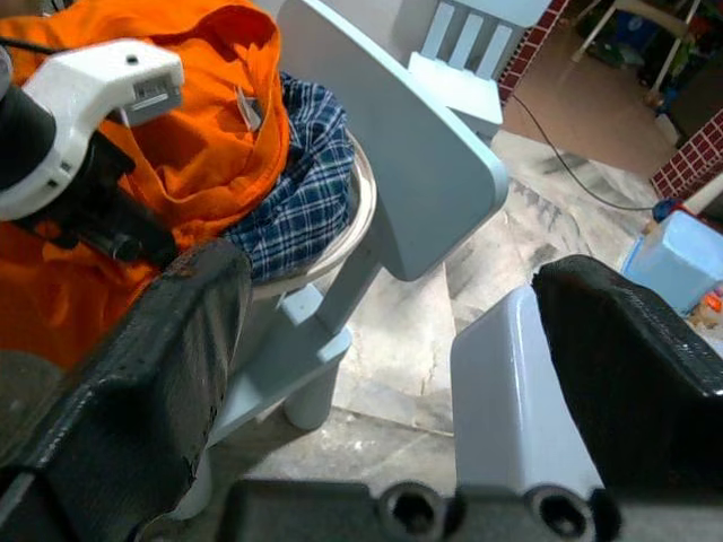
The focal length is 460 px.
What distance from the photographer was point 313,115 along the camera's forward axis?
362 millimetres

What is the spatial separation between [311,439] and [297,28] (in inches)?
26.69

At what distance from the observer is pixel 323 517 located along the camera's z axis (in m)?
0.049

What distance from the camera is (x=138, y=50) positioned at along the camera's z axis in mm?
240

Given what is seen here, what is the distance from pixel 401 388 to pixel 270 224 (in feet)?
2.383

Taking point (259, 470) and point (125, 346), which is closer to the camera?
point (125, 346)

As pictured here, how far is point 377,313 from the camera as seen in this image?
107.7 centimetres

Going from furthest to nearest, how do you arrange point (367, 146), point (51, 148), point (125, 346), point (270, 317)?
point (270, 317)
point (367, 146)
point (51, 148)
point (125, 346)

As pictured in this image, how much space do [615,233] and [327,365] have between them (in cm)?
133.7

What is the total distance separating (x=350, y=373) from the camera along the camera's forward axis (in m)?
0.962

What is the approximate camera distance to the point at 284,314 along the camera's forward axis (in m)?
0.673

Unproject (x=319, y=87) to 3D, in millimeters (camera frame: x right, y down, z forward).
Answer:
(-34, -150, 383)

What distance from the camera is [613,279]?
8.3cm

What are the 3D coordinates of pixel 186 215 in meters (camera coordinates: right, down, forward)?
(-0.117, -0.036, 0.310)

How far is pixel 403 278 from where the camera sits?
51.0cm

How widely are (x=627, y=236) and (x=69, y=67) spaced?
1.748 metres

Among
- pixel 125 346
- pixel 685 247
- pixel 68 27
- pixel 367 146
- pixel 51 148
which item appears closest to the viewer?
pixel 125 346

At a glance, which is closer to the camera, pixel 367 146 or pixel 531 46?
pixel 367 146

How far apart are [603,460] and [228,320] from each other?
7.0cm

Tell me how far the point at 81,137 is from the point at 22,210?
0.144ft

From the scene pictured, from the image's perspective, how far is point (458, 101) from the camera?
4.077 ft

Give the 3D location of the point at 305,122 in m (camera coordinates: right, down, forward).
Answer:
(-0.042, -0.112, 0.355)

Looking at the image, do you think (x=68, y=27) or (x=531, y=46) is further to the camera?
(x=531, y=46)
